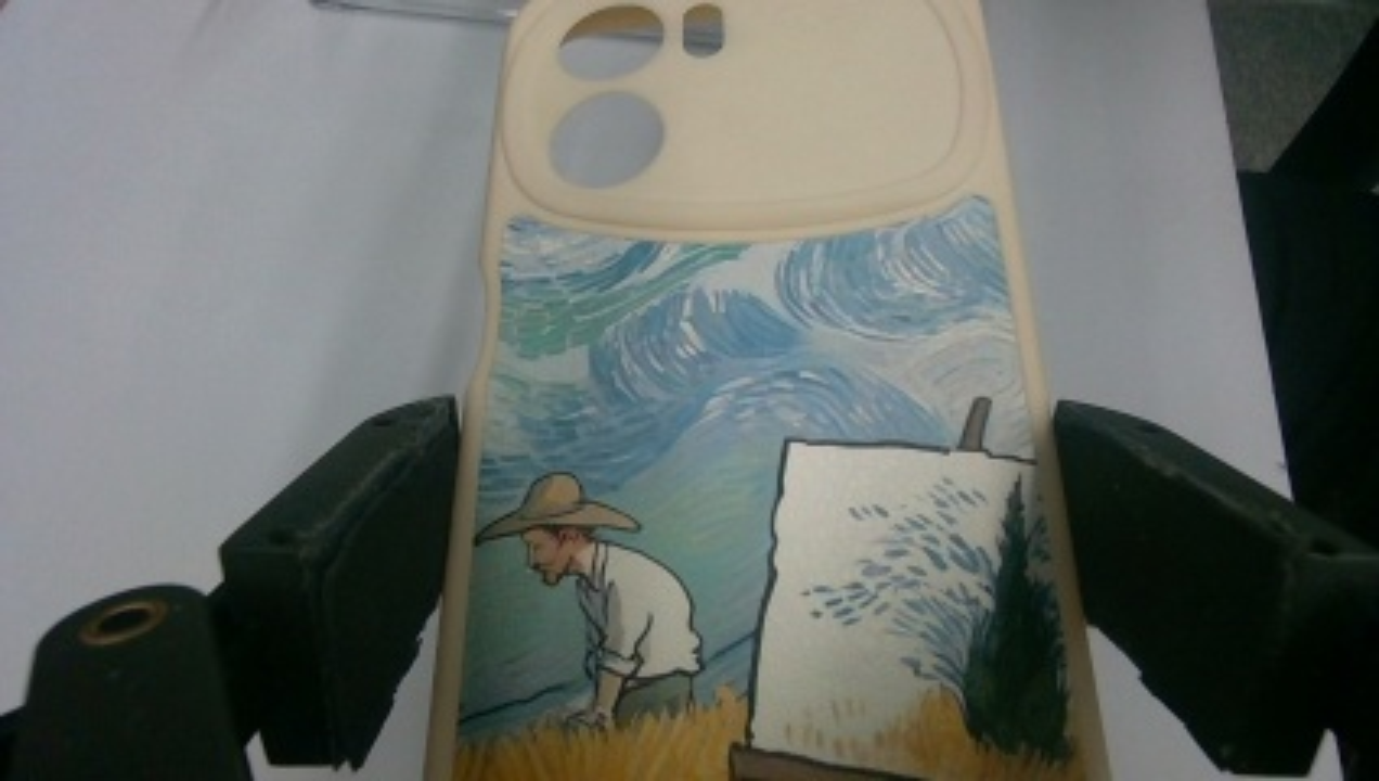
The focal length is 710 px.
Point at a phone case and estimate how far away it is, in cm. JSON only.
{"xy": [762, 590], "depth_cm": 7.6}
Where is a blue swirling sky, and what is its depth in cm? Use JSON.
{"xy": [691, 353], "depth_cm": 8.5}
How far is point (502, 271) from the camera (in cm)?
9.0
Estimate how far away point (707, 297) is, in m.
0.087
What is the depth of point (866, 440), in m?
0.081
